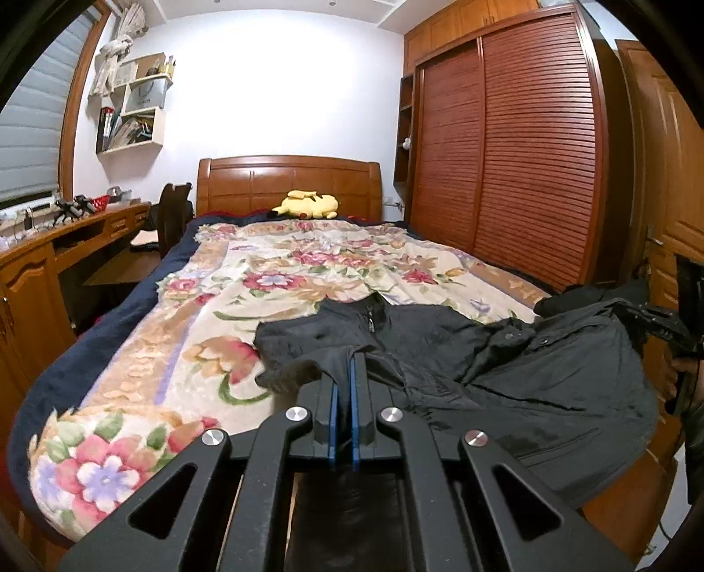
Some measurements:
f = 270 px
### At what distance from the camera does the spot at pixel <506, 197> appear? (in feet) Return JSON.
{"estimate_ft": 3.5}

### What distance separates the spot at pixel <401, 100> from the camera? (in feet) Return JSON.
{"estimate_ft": 6.1}

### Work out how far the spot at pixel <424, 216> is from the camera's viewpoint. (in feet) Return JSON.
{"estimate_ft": 5.7}

